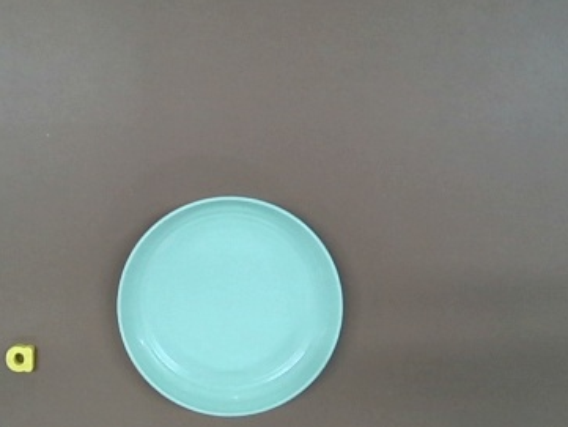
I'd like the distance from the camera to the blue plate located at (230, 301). approx. 55.7 centimeters
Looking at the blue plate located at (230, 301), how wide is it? approx. 19.8 centimeters
